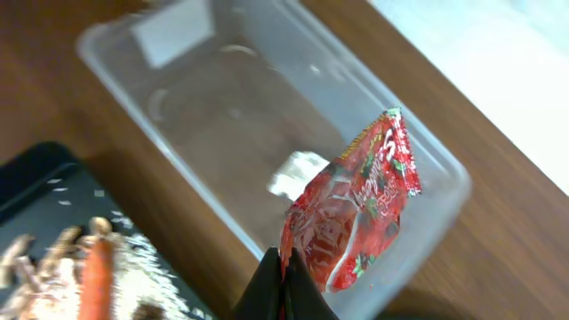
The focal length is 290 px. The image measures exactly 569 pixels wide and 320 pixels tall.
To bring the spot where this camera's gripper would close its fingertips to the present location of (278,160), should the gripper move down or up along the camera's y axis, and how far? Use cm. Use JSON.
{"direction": "up", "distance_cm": 3.4}

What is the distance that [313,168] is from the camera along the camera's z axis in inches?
12.63

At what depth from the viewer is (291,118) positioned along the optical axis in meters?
0.358

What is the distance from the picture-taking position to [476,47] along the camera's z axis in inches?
15.74

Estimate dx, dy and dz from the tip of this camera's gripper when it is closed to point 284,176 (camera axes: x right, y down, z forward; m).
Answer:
(-0.001, -0.017, 0.214)

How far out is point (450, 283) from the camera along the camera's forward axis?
331 millimetres

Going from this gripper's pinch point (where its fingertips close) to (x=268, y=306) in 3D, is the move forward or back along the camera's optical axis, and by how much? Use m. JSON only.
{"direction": "back", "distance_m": 0.036}

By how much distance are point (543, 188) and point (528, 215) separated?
5.0cm

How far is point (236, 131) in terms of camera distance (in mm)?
342

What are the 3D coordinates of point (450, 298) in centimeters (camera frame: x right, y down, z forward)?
(18.8, 15.7, 32.6)

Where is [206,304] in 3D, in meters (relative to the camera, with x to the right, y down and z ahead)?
(-0.078, 0.142, 0.284)

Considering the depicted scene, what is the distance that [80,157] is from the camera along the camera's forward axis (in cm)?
30.5

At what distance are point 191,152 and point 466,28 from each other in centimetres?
41.4

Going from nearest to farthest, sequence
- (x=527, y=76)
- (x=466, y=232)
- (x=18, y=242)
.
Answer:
(x=18, y=242), (x=466, y=232), (x=527, y=76)

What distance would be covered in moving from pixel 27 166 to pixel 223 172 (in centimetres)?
18.9

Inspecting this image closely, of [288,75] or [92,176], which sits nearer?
[92,176]

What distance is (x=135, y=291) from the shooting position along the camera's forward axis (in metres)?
0.272

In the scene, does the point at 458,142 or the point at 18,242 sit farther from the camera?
the point at 458,142

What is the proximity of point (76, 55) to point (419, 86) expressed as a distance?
44.1cm

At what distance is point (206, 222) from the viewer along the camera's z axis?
0.306 m

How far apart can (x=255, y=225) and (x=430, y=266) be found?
0.685 ft

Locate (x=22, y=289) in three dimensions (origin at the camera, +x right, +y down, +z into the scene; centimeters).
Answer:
(-23.7, 11.6, 25.8)

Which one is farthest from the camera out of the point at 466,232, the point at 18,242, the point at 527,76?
the point at 527,76

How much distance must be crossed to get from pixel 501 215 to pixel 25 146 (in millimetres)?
562

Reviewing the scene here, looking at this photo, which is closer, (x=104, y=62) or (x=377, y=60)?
(x=104, y=62)

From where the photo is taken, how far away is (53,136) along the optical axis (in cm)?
30.6

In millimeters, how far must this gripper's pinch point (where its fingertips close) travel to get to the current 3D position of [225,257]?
223
